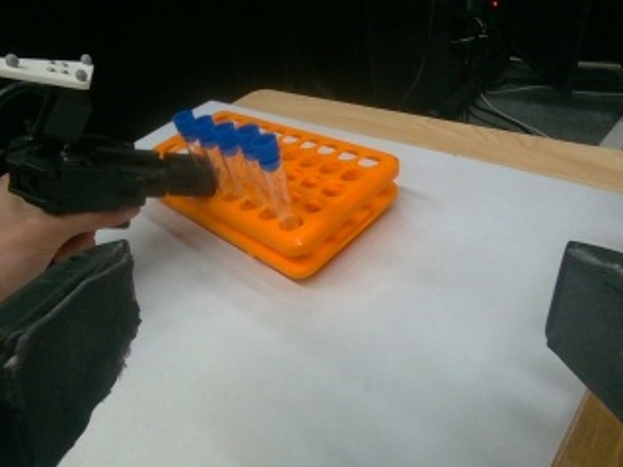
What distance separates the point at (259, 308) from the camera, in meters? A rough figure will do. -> 0.30 m.
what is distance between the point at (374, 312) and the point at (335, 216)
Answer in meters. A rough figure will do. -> 0.07 m.
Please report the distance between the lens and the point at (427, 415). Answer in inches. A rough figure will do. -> 9 in.
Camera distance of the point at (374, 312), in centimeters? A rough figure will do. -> 28 cm.
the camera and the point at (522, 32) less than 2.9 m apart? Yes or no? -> Yes.
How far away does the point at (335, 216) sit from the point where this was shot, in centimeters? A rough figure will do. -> 30 cm.
